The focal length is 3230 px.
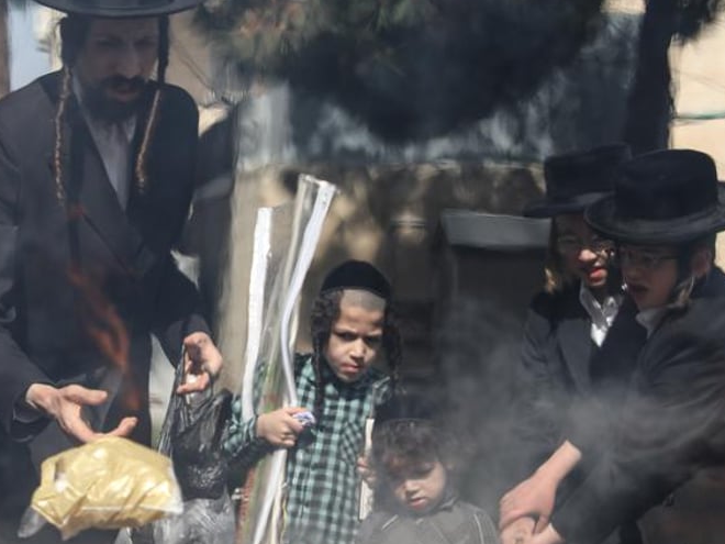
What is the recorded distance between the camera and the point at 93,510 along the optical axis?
24.2 ft

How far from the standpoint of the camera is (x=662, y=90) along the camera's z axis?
1845 centimetres

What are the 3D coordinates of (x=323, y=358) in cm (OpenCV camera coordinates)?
(-12, 27, 1021)

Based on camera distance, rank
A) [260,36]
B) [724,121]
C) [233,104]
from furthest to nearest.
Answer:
1. [724,121]
2. [233,104]
3. [260,36]

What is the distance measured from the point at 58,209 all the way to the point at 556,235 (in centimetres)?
206

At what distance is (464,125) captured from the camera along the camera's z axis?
1700 cm

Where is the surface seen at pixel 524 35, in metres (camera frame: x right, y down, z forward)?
(0.75, -1.10, 15.05)

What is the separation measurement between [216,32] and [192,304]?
5506 mm

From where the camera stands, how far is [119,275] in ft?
30.7

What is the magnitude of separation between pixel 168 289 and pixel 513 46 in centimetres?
586

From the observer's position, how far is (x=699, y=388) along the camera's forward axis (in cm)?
857

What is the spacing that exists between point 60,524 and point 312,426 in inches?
105

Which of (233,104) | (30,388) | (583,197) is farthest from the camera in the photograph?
(233,104)

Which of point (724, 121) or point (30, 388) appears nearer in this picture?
point (30, 388)

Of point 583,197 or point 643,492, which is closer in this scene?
point 643,492

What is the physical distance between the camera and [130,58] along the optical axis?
9.11 m

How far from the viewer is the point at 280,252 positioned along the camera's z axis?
31.9ft

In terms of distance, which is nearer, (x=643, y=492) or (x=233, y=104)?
(x=643, y=492)

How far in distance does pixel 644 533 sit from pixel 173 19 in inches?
280

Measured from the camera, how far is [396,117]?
1633 cm

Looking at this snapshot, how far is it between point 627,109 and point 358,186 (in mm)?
2817

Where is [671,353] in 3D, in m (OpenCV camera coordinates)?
(0.83, 0.22, 8.63)

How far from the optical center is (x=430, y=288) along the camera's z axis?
20181 millimetres
